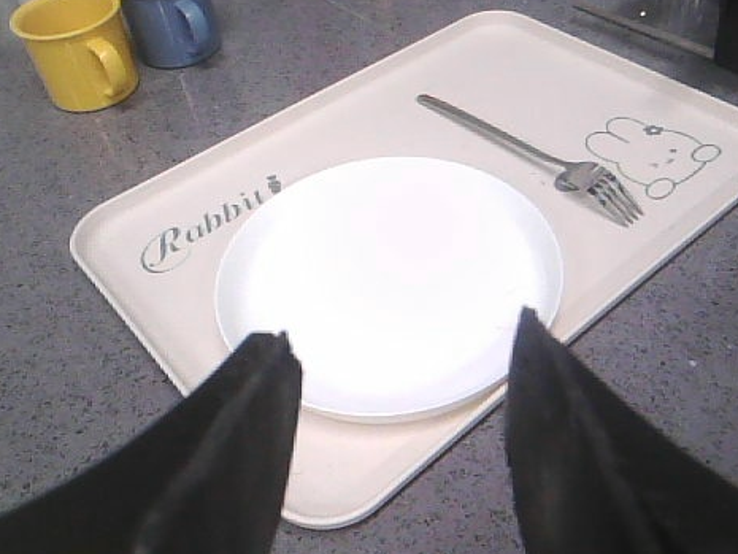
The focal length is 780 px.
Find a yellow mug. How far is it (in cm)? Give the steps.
Position in the image: (72, 30)
Edges: (32, 61), (127, 37)
Apparent size = √((127 - 32)² + (61 - 37)²) = 98 px
Physical size ≈ 6.7 cm
Distance = focal length · physical size / apparent size = 780 · 6.7 / 98 = 53.3 cm
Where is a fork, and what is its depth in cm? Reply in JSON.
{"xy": [589, 178], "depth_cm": 47.7}
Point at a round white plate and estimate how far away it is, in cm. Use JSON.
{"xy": [395, 269], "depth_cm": 43.1}
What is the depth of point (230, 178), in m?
0.507
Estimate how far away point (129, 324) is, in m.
0.407
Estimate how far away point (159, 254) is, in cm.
45.9
